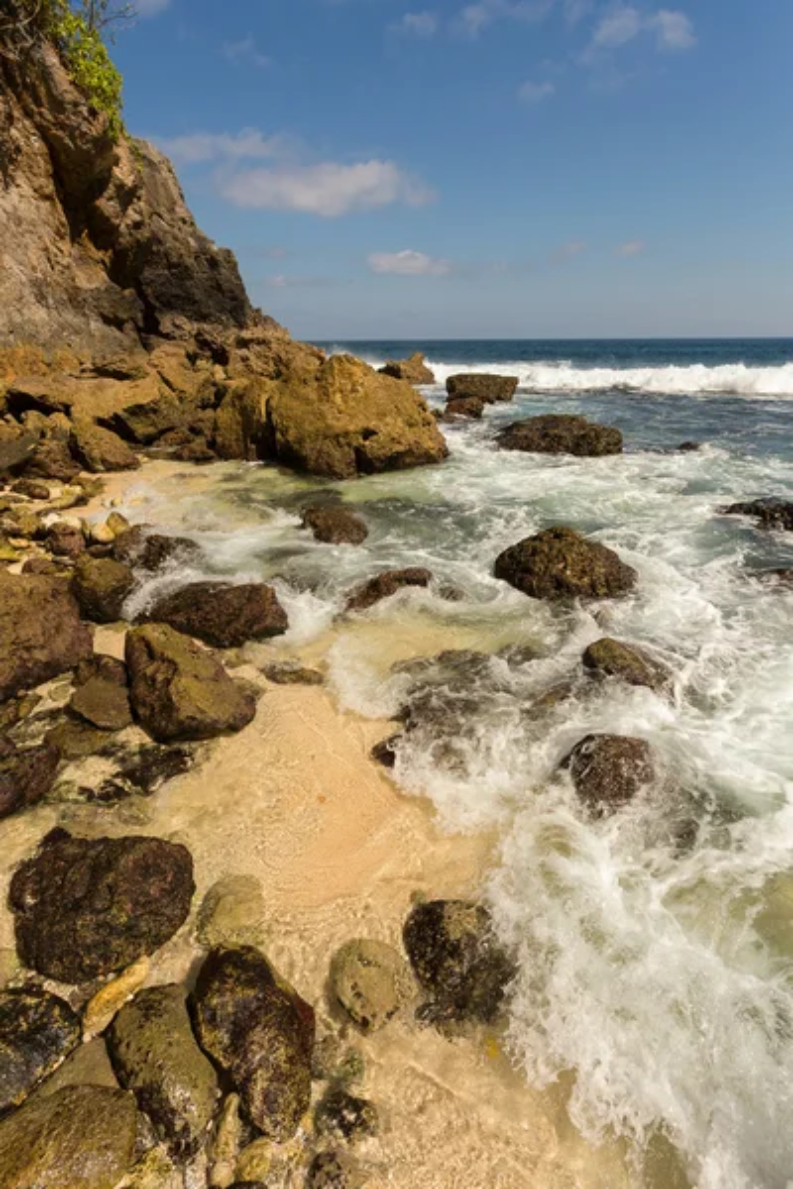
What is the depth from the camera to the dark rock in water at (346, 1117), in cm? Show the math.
Edges: (313, 1116), (378, 1116)
True size across the line of sight ≈ 28.9 cm
Size in the image = 378 - 313 = 65 px
Focal length ≈ 610 px
Distance from the camera = focal length * true size / size in the image = 610 * 28.9 / 65 = 271.2 cm
